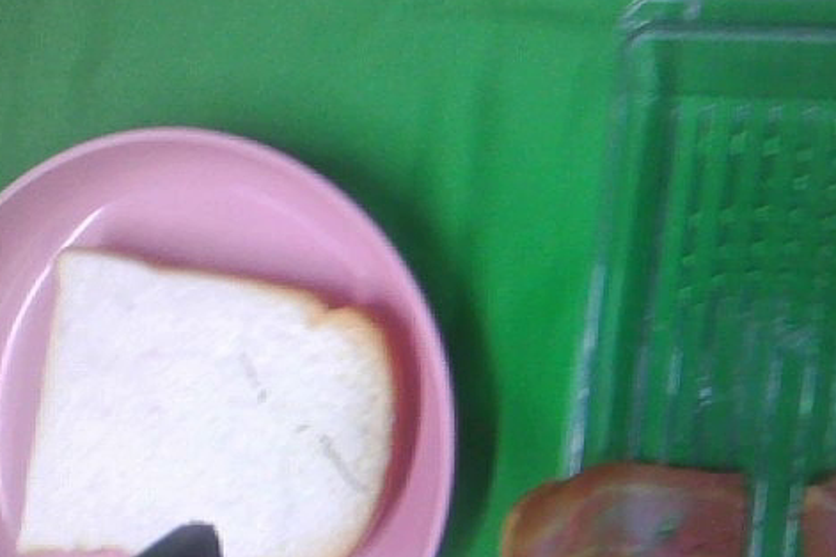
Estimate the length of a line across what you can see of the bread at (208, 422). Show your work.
Physical size ≈ 12.5 cm
Opposite edges: (41, 399), (391, 448)
Size in pixels = √((391 − 41)² + (448 − 399)²) = 353 px
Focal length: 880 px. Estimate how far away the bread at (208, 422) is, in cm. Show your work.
Distance = focal length × physical size / size in pixels = 880 × 12.5 / 353 = 31.2 cm
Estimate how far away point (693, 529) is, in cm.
29.5
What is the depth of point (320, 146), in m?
0.32
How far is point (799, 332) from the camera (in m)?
0.29
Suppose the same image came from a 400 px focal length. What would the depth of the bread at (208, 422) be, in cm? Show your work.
Distance = focal length × physical size / size in pixels = 400 × 12.5 / 353 = 14.2 cm
